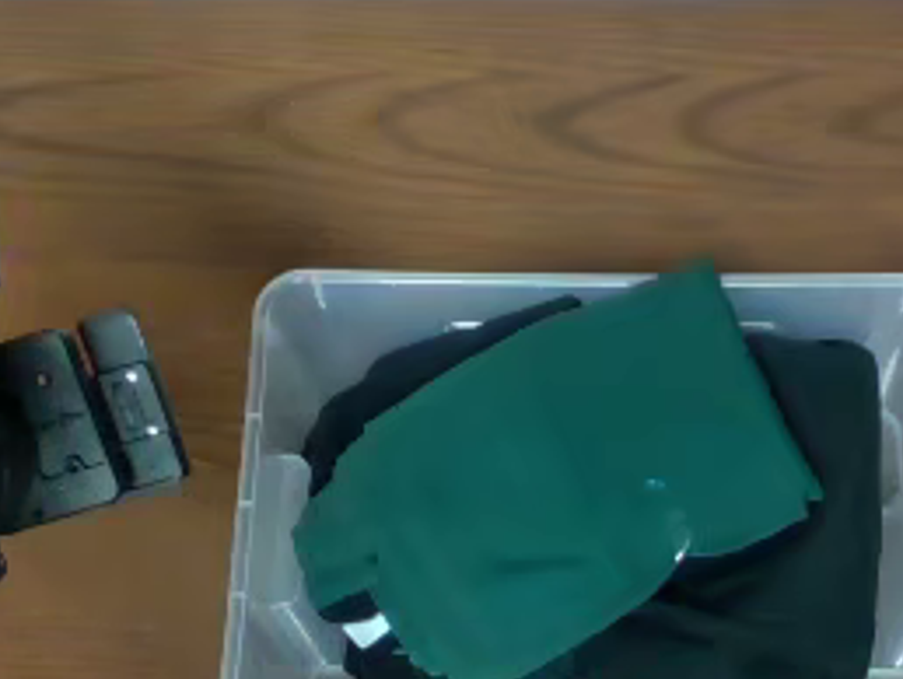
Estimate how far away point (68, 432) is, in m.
0.57
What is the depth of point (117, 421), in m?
0.59
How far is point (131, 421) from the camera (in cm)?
59.2
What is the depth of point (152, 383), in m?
0.59
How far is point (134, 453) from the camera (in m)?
0.59
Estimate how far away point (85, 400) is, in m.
0.57
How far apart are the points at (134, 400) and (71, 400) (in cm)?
2.6
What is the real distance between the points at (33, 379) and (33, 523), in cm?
5.2
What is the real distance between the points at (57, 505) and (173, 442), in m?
0.05
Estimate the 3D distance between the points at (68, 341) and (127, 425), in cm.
4.0
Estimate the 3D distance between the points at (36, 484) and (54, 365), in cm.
4.4
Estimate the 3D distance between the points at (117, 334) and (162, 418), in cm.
3.5
